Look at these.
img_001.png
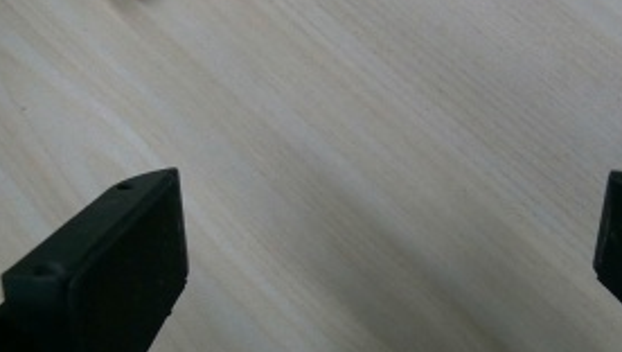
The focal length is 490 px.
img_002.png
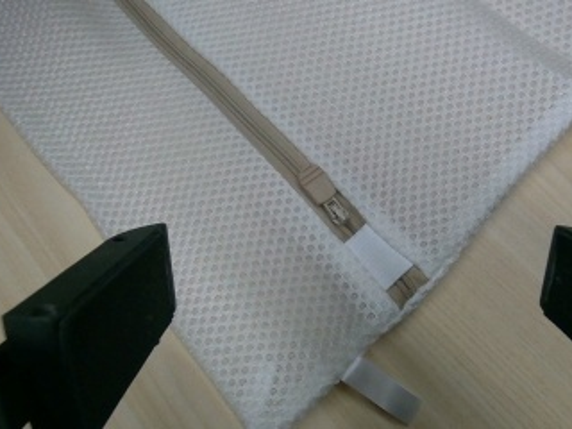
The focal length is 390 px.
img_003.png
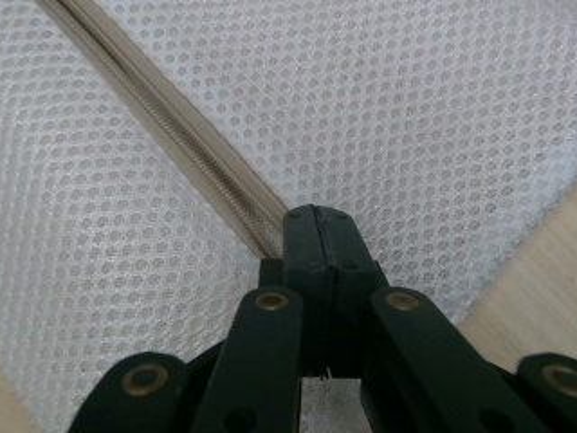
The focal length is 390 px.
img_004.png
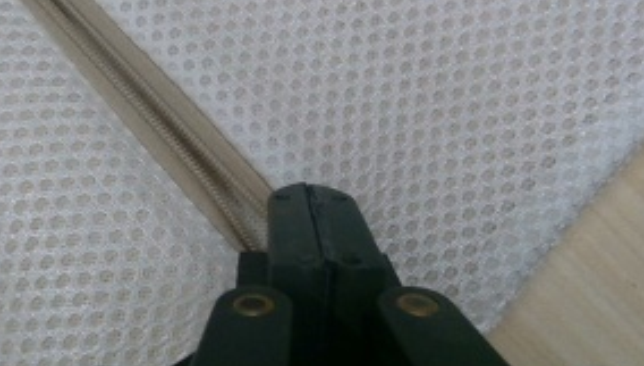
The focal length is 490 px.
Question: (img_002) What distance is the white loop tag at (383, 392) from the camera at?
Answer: I'd say 14 centimetres.

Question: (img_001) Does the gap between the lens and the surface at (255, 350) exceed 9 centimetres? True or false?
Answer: True.

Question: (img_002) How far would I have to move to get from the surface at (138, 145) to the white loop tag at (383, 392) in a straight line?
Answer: Somewhere around 15 centimetres.

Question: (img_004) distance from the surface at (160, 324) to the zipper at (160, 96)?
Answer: Approximately 5 centimetres.

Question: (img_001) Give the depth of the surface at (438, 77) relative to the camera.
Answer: 14 centimetres from the camera.

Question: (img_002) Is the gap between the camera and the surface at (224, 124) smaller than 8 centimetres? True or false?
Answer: False.

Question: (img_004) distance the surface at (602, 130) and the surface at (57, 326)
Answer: approx 12 centimetres

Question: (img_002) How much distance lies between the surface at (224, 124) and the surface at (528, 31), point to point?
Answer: Approximately 14 centimetres.

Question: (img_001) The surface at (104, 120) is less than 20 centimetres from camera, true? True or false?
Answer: True.

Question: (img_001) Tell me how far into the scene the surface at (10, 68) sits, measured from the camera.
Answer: The camera is 16 centimetres from the surface at (10, 68).

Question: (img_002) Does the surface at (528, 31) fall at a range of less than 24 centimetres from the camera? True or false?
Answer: True.

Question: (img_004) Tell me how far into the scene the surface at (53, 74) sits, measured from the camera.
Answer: 10 centimetres, roughly.

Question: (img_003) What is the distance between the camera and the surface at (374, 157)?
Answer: Around 10 centimetres.

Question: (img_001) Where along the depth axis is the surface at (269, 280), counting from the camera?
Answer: Its depth is about 14 centimetres.

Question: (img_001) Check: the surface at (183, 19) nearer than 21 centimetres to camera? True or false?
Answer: True.

